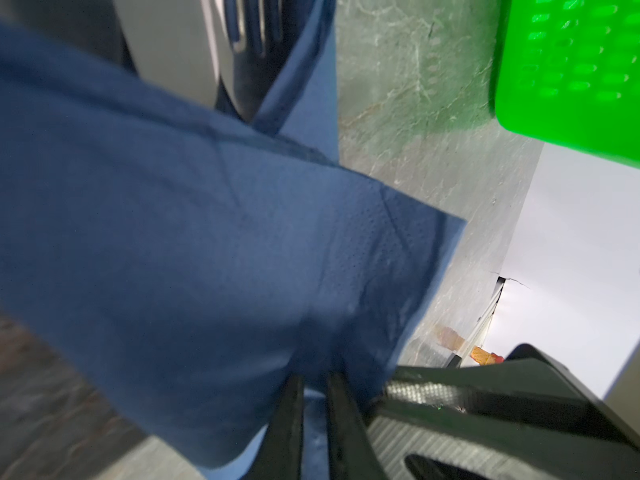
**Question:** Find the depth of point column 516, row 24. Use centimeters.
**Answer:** 15.1 cm

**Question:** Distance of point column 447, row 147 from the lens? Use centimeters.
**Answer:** 16.0 cm

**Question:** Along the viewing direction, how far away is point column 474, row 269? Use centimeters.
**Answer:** 32.1 cm

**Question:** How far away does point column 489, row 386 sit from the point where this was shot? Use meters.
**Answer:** 0.093 m

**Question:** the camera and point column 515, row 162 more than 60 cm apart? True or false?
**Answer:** false

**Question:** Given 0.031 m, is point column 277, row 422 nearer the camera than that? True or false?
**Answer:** false

